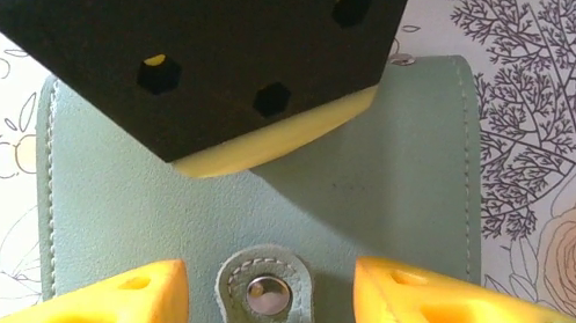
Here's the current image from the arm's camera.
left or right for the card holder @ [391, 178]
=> Right!
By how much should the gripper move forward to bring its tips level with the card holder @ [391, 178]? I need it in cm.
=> 2.3 centimetres ahead.
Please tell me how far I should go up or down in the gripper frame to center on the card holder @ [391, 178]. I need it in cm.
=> It's 0.9 centimetres up.
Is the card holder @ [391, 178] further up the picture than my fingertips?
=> Yes.
